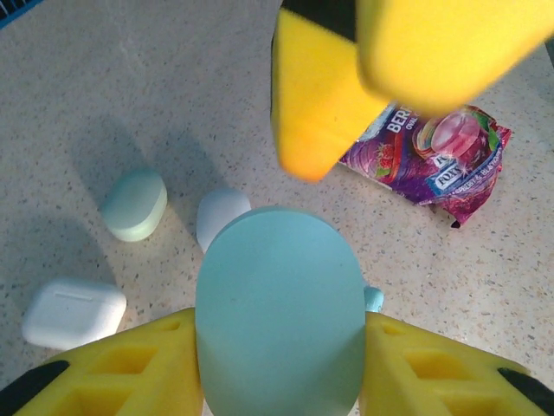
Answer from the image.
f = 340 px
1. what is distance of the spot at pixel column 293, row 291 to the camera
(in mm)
Roughly 75 mm.
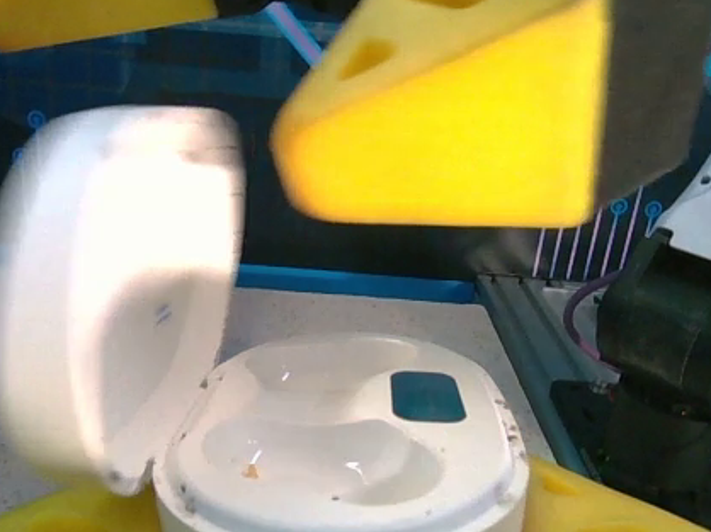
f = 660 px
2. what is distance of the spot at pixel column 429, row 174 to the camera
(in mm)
Roughly 78 mm.
